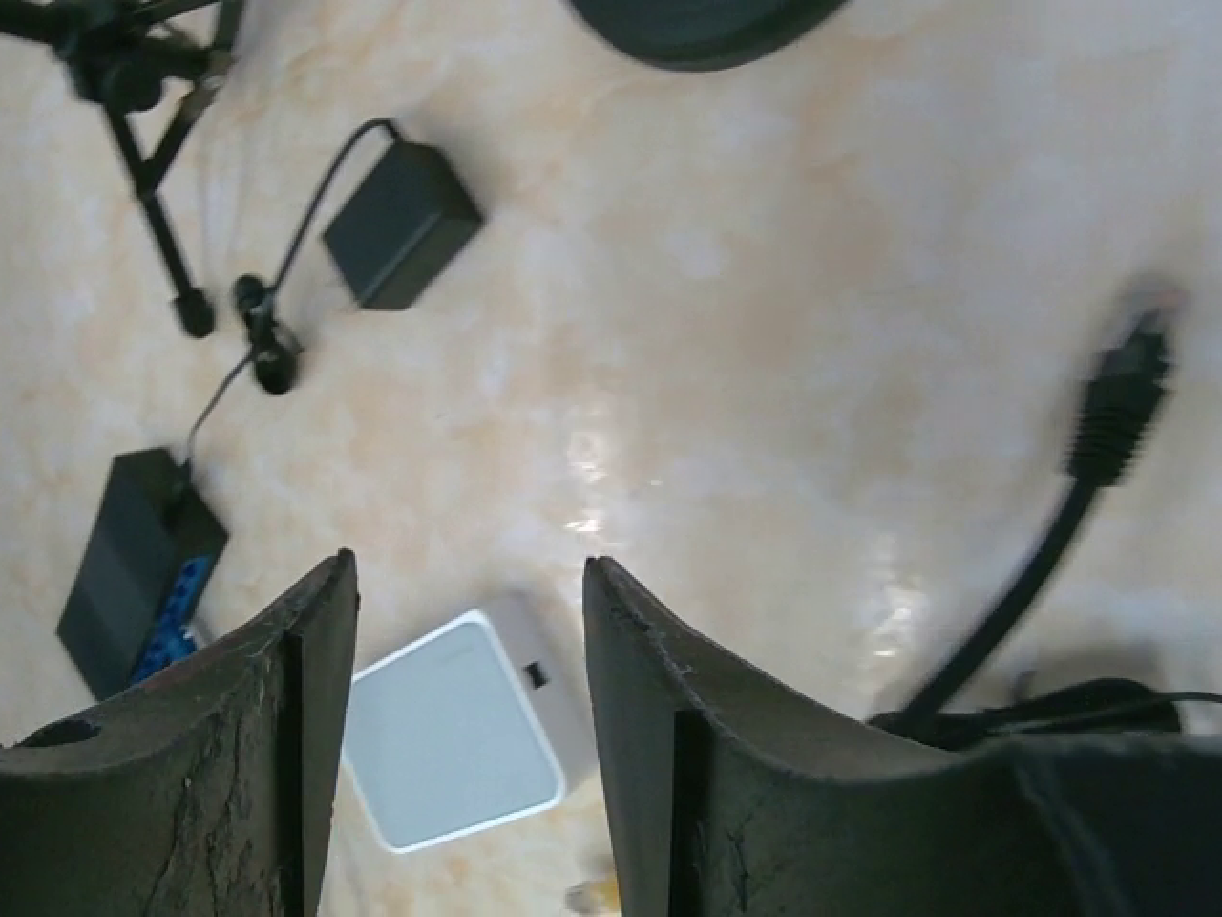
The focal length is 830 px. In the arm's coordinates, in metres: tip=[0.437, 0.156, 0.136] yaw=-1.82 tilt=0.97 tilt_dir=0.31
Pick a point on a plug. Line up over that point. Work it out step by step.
Plug: pixel (1123, 396)
Where the gripper would land: (722, 504)
Gap right in the image: about 0.094 m
Gap up in the image: about 0.033 m
Image right, in the arm's axes = (cos(yaw), sin(yaw)) = (cos(-1.82), sin(-1.82)) = (-0.247, -0.969)
Image up, in the arm's axes = (-sin(yaw), cos(yaw)) = (0.969, -0.247)
Move = gap right * image right + gap up * image up = 0.094 * (-0.247, -0.969) + 0.033 * (0.969, -0.247) = (0.009, -0.099) m
New position = tip + move = (0.437, 0.156) + (0.009, -0.099) = (0.446, 0.057) m
Distance to move = sqrt(0.009^2 + (-0.099)^2) = 0.099 m
Lined up before the move (within 0.02 m)? 0.099 >= 0.02, so no
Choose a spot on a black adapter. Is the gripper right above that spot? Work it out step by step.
Black adapter: pixel (409, 220)
Where the gripper would land: (722, 504)
Gap right in the image: about -0.097 m
Gap up in the image: about 0.088 m
Image right, in the arm's axes = (cos(yaw), sin(yaw)) = (cos(-1.82), sin(-1.82)) = (-0.247, -0.969)
Image up, in the arm's axes = (-sin(yaw), cos(yaw)) = (0.969, -0.247)
Move = gap right * image right + gap up * image up = -0.097 * (-0.247, -0.969) + 0.088 * (0.969, -0.247) = (0.109, 0.072) m
New position = tip + move = (0.437, 0.156) + (0.109, 0.072) = (0.546, 0.228) m
Distance to move = sqrt(0.109^2 + 0.072^2) = 0.131 m
Lined up (within 0.02 m)? 0.131 >= 0.02, so no
